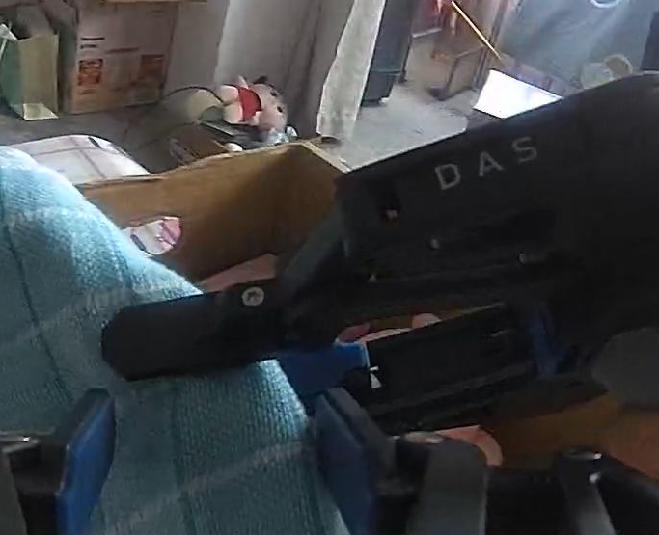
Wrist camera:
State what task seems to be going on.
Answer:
Handling a blue cloth at a cardboard box with grippers
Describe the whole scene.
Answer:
Black grippers with blue pads are close to a light-blue cloth with pale lines, beside an open cardboard box. One gripper arm has the letters DAS on it. Behind them is a cluttered room with more cardboard boxes, a plush toy and a white curtain.
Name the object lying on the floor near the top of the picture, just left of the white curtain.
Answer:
A plush toy in red clothing
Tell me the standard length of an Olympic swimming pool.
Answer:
An Olympic swimming pool is 50 metres long.
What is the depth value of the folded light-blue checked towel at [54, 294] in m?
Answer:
I'd say 0.15 m.
